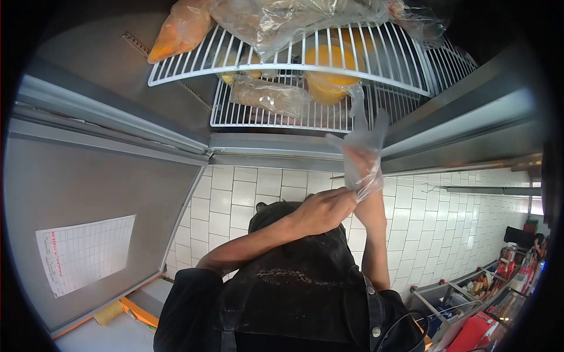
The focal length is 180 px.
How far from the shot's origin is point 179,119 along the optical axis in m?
0.398

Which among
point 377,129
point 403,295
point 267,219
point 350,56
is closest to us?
point 377,129

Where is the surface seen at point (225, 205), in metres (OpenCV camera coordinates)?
(-0.435, 0.193, 1.418)

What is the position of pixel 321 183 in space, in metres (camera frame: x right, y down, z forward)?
(0.323, 0.015, 1.362)

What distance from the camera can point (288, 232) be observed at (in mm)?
339

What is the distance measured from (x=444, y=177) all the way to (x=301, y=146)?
159.4cm

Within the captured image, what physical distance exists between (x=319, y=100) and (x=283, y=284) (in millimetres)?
480

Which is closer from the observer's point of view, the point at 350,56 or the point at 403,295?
the point at 350,56

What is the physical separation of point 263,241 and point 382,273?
0.938 feet

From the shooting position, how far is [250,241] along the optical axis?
14.15 inches

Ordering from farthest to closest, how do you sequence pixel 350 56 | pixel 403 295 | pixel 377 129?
1. pixel 403 295
2. pixel 350 56
3. pixel 377 129

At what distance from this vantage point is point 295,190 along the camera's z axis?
4.516ft

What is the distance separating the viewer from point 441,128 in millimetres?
188

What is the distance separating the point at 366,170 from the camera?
0.926ft

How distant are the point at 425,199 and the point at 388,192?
0.428 m

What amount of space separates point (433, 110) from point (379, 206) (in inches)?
7.76

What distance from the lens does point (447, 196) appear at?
1180 mm

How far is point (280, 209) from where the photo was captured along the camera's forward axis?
52.5cm

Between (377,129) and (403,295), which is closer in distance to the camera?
(377,129)

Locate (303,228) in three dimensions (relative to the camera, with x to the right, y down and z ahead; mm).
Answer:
(44, 85, 322)

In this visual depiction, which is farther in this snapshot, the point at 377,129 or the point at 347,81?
the point at 347,81

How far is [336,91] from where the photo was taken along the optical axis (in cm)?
36.9

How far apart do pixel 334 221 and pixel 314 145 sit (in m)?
0.354
